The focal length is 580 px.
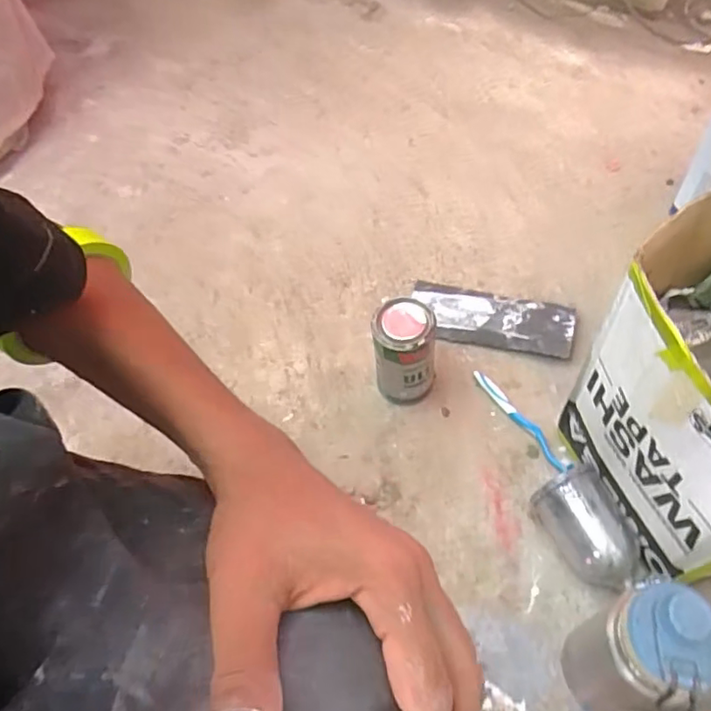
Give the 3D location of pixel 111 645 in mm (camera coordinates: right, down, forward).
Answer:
(-97, 116, 243)

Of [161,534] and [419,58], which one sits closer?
[161,534]

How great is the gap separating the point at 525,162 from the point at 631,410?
24.31 inches

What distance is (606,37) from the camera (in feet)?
3.675

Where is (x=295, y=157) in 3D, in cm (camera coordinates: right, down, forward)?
(-10.1, -34.4, 101.2)

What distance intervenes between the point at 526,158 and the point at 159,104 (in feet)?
2.240

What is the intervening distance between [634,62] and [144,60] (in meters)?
0.955

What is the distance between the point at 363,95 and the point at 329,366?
1.884 feet

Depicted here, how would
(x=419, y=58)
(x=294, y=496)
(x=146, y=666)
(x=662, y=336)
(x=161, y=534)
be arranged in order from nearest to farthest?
(x=146, y=666) → (x=294, y=496) → (x=161, y=534) → (x=662, y=336) → (x=419, y=58)

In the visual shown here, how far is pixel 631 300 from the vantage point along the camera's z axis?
1.498 feet

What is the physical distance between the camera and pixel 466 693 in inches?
9.51

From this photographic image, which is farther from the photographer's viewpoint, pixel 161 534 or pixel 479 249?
pixel 479 249

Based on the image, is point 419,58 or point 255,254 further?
point 419,58

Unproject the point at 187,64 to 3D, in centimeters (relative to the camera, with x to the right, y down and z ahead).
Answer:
(-31.9, -56.1, 113.9)

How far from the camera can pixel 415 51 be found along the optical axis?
111.2cm

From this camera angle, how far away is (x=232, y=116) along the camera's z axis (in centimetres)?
108.2

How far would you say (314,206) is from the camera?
37.29 inches

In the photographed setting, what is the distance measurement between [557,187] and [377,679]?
868 millimetres

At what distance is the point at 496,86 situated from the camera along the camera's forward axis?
1071mm

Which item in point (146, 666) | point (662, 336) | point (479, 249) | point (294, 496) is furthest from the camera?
point (479, 249)

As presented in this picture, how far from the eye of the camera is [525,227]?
895 mm

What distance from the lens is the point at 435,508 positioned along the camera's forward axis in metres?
0.670

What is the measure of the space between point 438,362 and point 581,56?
2.486 feet
